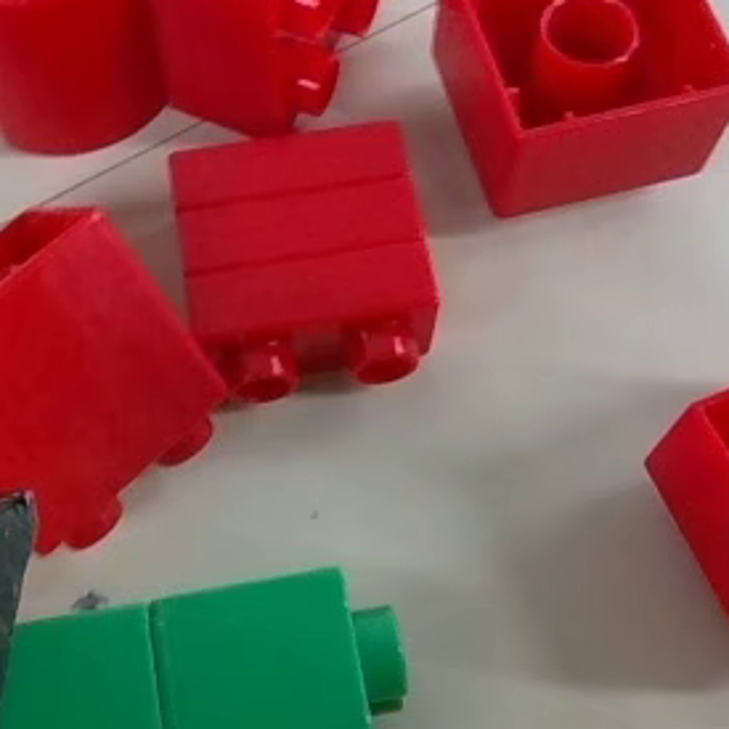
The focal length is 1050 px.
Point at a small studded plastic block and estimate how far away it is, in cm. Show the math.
Position in the image: (592, 78)
Edge pixels: (448, 92), (723, 31)
Apparent size = sqrt((723 - 448)**2 + (92 - 31)**2) = 282 px
Actual size ~ 3.6 cm
Distance from the camera = focal length * actual size / apparent size = 1050 * 3.6 / 282 = 13.4 cm
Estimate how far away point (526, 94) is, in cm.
14.5
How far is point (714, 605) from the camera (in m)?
0.129
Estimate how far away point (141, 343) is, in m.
0.125
